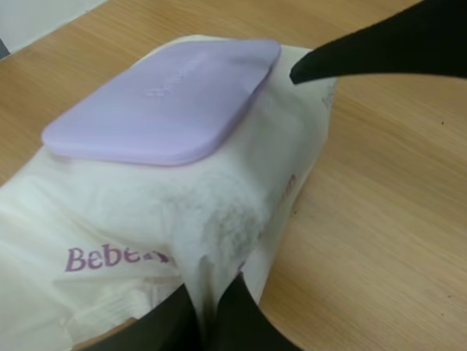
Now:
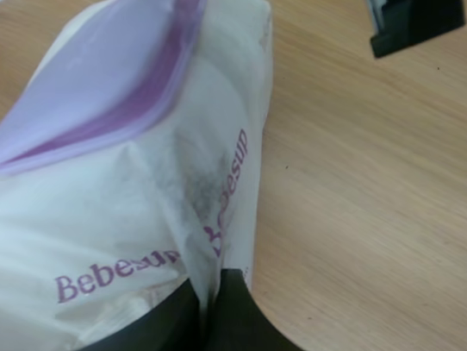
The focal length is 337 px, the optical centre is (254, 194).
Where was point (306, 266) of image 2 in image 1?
[311, 313]
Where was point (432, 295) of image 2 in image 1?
[435, 349]
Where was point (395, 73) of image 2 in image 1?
[403, 126]
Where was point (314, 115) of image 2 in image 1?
[323, 163]
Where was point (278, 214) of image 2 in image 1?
[286, 259]
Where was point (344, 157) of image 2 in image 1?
[351, 206]
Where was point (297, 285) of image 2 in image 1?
[302, 332]
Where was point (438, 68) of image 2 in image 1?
[444, 123]
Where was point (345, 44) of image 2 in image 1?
[356, 96]
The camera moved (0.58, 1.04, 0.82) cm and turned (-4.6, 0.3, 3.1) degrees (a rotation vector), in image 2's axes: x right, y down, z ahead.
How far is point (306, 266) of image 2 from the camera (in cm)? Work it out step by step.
Same point in image 1: (311, 313)
Lens distortion: small
With the camera's turn undone = (311, 313) rotated by (4.6, -0.3, -3.1) degrees = (313, 280)
Parallax in y = 280 - 266 = 14 px
Pixels from centre = 280 - 194 = 86 px
Depth = (focal length · move down - pixels from centre · move ahead) / parallax = (337 · 1.04 - 86 · 0.82) / 14 = (350.48 - 70.52) / 14 = 279.96 / 14 = 20.0 cm
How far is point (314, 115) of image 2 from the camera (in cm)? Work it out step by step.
Same point in image 1: (323, 163)
Lens distortion: small
With the camera's turn undone = (323, 163) rotated by (4.6, -0.3, -3.1) degrees = (319, 132)
Parallax in y = 132 - 115 = 17 px
Pixels from centre = 132 - 194 = -62 px
Depth = (focal length · move down - pixels from centre · move ahead) / parallax = (337 · 1.04 - (-62) · 0.82) / 17 = (350.48 - (-50.84)) / 17 = 401.32 / 17 = 23.6 cm
